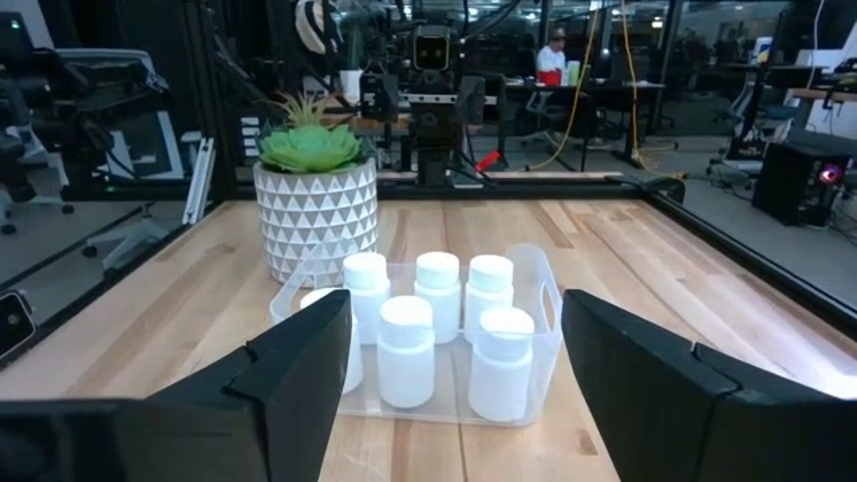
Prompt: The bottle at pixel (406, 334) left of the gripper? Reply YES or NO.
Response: YES

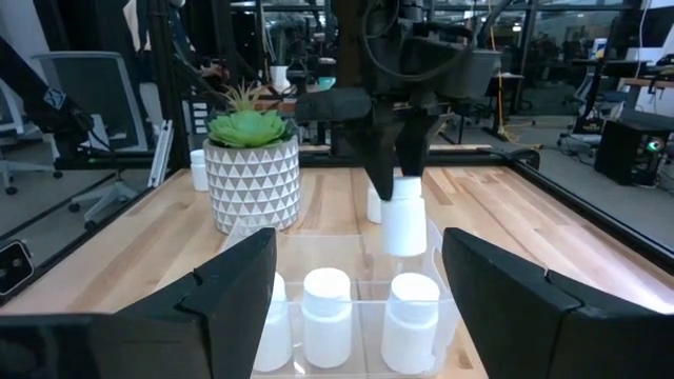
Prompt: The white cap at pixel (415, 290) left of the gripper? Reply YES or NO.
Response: NO

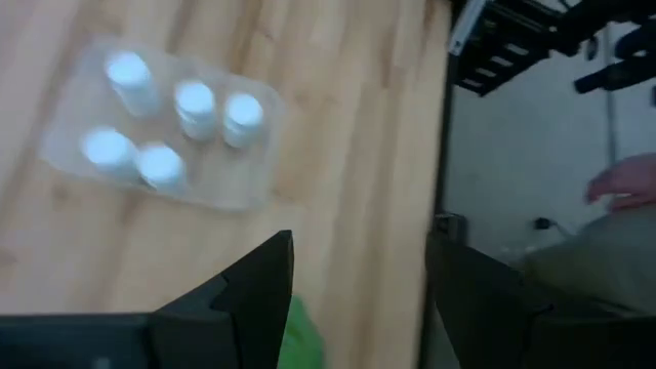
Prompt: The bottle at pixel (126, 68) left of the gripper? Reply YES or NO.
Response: YES

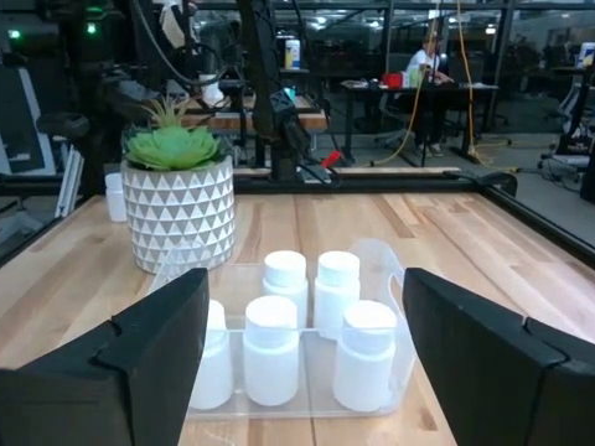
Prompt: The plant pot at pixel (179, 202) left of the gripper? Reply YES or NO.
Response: YES

